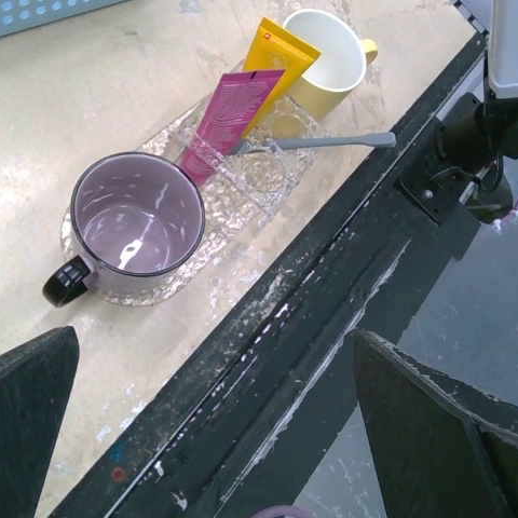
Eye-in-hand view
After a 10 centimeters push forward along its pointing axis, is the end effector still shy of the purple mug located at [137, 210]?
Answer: Yep.
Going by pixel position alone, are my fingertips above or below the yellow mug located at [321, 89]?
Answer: Below.
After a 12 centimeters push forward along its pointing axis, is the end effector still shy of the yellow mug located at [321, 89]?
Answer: Yep.
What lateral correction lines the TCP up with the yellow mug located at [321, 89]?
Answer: Right 7.5 centimeters.
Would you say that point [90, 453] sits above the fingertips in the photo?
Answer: Nope.
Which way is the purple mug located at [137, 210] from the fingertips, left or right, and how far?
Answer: Left 7.5 centimeters.
